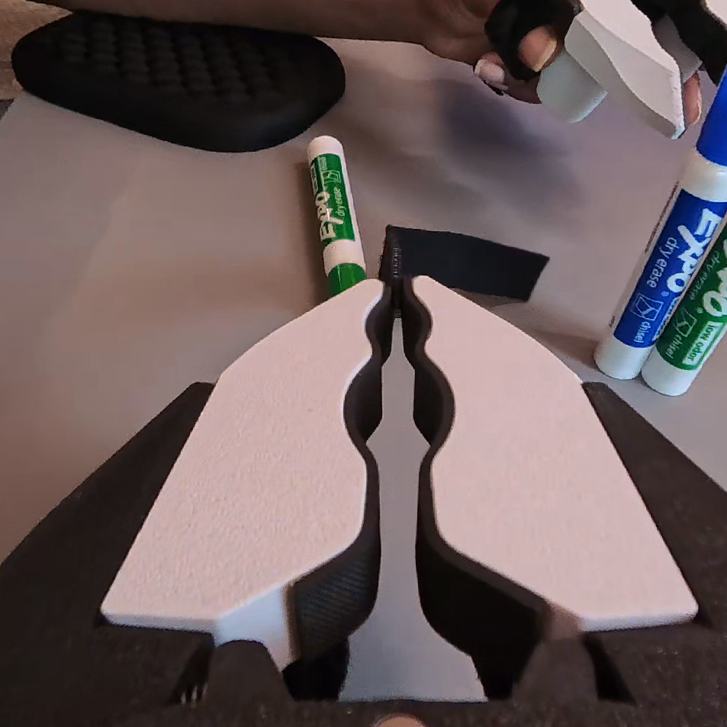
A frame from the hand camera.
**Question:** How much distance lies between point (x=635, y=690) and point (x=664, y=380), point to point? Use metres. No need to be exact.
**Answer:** Approx. 0.19 metres

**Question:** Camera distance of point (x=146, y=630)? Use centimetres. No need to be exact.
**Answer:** Approx. 7 centimetres

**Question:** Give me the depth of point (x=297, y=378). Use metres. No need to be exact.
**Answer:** Approx. 0.10 metres

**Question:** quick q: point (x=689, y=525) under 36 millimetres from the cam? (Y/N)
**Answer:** N

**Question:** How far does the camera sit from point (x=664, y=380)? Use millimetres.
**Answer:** Approx. 222 millimetres

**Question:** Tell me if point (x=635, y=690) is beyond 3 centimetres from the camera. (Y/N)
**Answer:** Y

